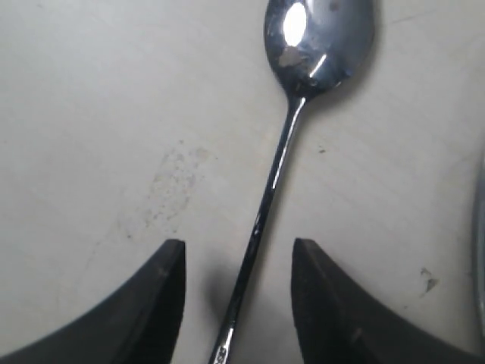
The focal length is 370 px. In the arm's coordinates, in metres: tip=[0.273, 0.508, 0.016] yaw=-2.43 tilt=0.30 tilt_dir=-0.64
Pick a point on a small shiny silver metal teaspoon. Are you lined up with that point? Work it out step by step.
Small shiny silver metal teaspoon: pixel (276, 174)
Spot straight below the gripper: (242, 249)
Offset right in the image ≈ 0.012 m
Offset up in the image ≈ 0.028 m
Image right, in the arm's axes = (cos(yaw), sin(yaw)) = (cos(-2.43), sin(-2.43)) = (-0.757, -0.653)
Image up, in the arm's axes = (-sin(yaw), cos(yaw)) = (0.653, -0.757)
Move = offset right × image right + offset up × image up = 0.012 × (-0.757, -0.653) + 0.028 × (0.653, -0.757) = (0.009, -0.029) m
Goal = tip + move = (0.273, 0.508) + (0.009, -0.029) = (0.282, 0.479) m
Distance to move = √(0.009² + (-0.029)²) = 0.030 m
Lined up (within 0.02 m)? 0.030 ≥ 0.02, so no
